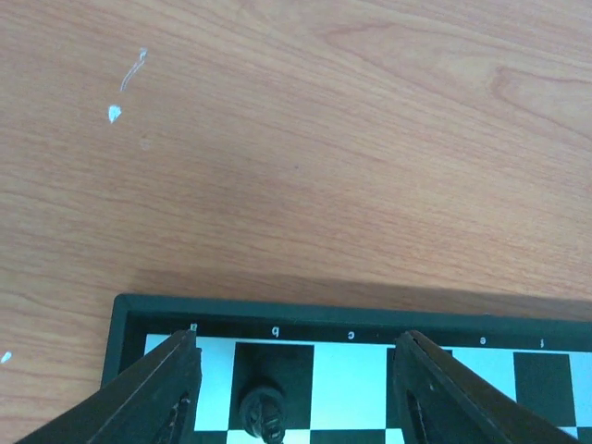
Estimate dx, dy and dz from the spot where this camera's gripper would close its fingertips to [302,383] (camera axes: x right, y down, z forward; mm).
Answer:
(2, 28, 47)

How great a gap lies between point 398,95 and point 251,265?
4.85 inches

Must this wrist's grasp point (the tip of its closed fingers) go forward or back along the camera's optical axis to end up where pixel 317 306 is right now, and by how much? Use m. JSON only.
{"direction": "forward", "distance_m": 0.055}

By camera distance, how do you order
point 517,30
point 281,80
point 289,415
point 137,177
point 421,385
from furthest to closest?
point 517,30 → point 281,80 → point 137,177 → point 289,415 → point 421,385

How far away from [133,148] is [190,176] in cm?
2.8

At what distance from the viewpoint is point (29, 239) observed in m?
0.14

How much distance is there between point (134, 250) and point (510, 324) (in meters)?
0.17

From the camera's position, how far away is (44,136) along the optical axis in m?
0.15

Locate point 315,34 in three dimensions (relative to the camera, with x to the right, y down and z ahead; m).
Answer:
(0.012, -0.102, 0.195)

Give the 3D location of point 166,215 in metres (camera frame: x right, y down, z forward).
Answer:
(-0.056, -0.004, 0.159)

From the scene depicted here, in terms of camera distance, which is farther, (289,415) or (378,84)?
(378,84)

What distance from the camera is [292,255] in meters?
0.17

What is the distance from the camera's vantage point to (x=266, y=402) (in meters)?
0.13

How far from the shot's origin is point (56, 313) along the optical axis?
14.2 centimetres

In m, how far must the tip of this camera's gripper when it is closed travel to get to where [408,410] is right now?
0.03

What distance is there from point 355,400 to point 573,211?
17.3cm

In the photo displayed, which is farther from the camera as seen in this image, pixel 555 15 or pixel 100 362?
pixel 555 15

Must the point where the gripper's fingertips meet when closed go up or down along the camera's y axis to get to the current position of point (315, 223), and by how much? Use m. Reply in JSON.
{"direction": "up", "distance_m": 0.035}

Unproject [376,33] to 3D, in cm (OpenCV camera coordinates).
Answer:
(4.8, -10.8, 20.4)

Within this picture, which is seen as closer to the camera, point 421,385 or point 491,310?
point 421,385

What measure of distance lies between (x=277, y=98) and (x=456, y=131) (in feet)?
0.34

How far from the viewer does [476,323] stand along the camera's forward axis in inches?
6.44

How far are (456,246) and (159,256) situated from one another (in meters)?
0.15

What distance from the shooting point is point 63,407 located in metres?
0.14

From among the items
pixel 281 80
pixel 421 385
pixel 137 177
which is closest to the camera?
pixel 421 385

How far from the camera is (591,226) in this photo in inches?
8.29

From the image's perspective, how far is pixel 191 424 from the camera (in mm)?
90
